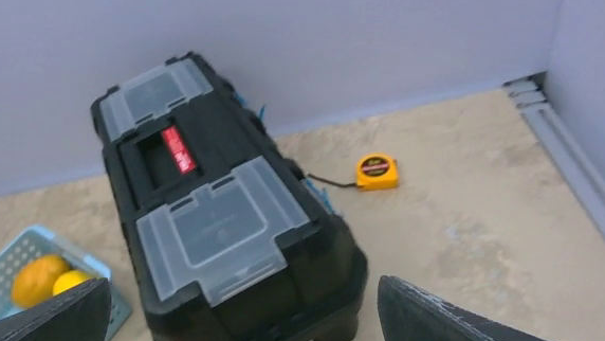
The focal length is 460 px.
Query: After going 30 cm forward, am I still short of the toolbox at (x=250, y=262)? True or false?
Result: False.
